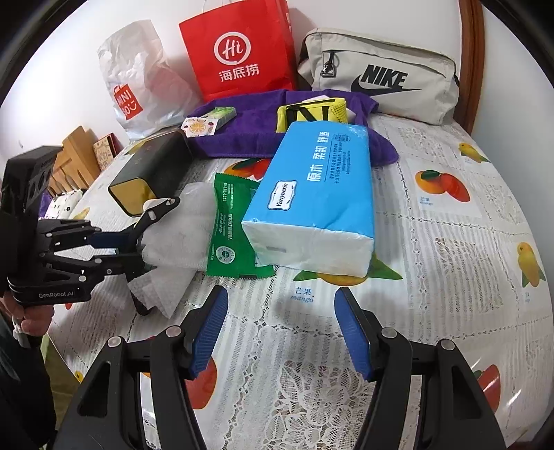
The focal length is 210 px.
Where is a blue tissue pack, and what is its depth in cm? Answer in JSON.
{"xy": [308, 217], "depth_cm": 13.0}
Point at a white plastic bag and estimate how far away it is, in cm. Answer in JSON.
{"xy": [151, 97], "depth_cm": 35.0}
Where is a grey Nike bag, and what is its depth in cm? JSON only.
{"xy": [412, 81], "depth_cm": 27.2}
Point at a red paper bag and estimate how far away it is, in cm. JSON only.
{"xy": [260, 56], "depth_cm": 33.5}
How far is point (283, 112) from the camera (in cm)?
27.5
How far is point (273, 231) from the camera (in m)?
0.14
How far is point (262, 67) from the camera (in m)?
0.36
